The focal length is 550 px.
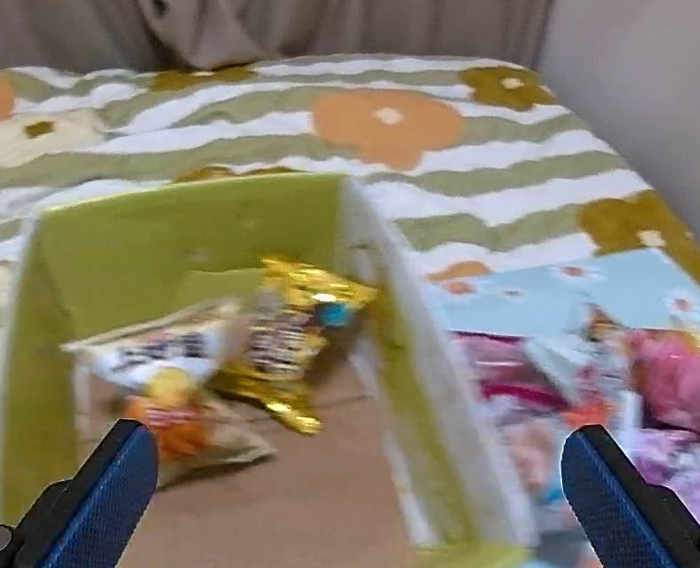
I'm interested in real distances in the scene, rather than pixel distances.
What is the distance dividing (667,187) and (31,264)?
1.201m

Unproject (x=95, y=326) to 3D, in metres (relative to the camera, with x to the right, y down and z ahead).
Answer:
(-0.205, 0.034, 0.407)

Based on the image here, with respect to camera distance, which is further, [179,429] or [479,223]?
[479,223]

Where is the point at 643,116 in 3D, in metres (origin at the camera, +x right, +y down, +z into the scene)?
(0.678, -0.388, 1.096)

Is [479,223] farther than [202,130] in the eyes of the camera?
No

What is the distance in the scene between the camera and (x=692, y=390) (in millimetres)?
330

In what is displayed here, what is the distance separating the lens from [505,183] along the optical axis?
37.22 inches

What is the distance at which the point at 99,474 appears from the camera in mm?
88

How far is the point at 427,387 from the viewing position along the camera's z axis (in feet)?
1.062

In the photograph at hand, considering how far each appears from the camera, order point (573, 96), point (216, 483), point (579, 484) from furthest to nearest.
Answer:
point (573, 96), point (216, 483), point (579, 484)

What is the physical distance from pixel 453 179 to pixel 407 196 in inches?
4.52

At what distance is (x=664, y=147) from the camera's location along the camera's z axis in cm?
105.2

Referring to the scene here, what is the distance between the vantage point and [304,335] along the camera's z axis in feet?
1.257

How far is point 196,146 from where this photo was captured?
3.075 feet

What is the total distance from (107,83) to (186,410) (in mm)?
1048

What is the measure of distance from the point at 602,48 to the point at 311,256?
44.66 inches

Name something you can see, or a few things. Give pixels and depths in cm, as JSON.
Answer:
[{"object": "green cardboard box", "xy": [177, 232], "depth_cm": 40.0}, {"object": "gold snack packet", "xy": [292, 331], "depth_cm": 38.5}, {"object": "striped flowered cover", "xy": [388, 127], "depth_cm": 100.6}, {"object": "orange packet", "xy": [184, 434], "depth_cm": 31.8}, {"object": "white packet", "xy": [163, 352], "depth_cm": 32.1}]

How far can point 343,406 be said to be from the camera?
400mm
